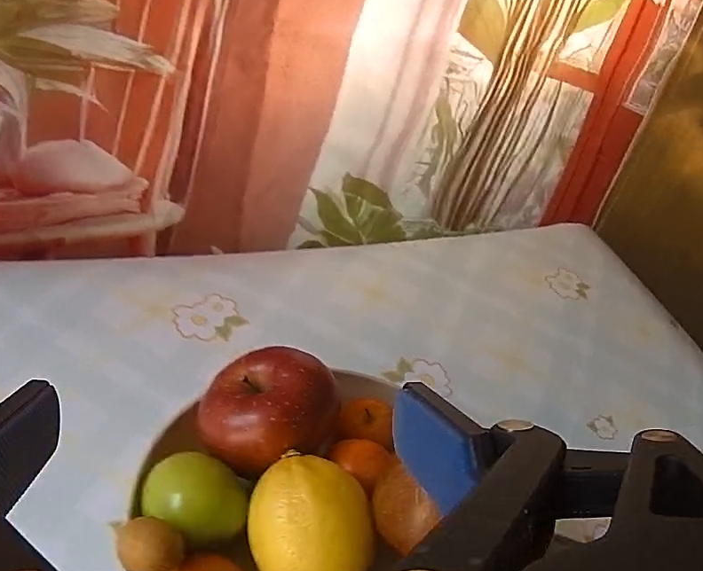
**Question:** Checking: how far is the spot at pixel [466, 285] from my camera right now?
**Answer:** 19.7 inches.

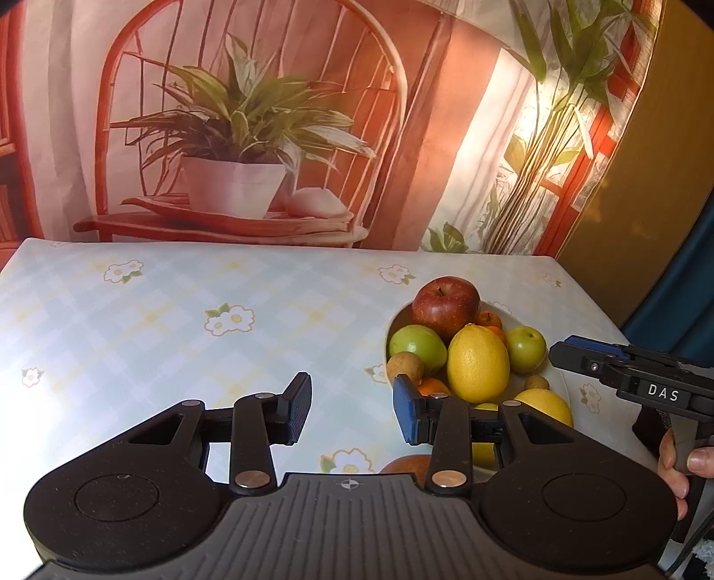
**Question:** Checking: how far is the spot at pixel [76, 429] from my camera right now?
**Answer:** 6.4 inches.

